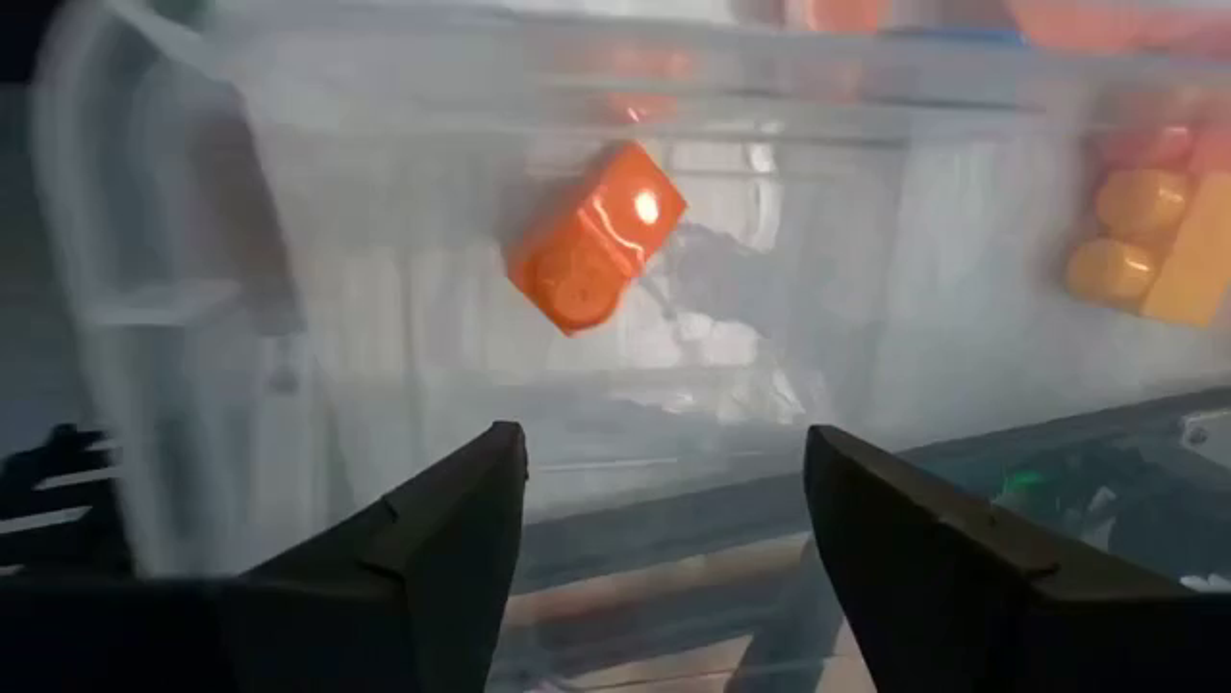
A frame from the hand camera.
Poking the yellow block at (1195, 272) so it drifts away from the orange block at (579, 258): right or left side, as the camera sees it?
Left
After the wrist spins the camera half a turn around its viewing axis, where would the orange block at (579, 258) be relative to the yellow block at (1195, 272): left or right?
Right
